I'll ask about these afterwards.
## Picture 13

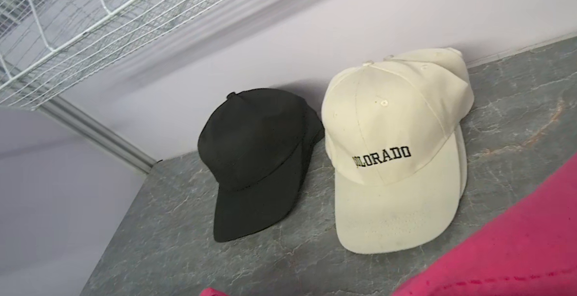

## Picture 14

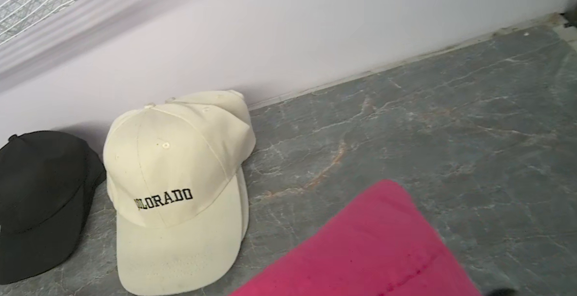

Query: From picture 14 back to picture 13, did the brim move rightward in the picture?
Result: yes
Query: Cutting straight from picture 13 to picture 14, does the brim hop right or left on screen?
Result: left
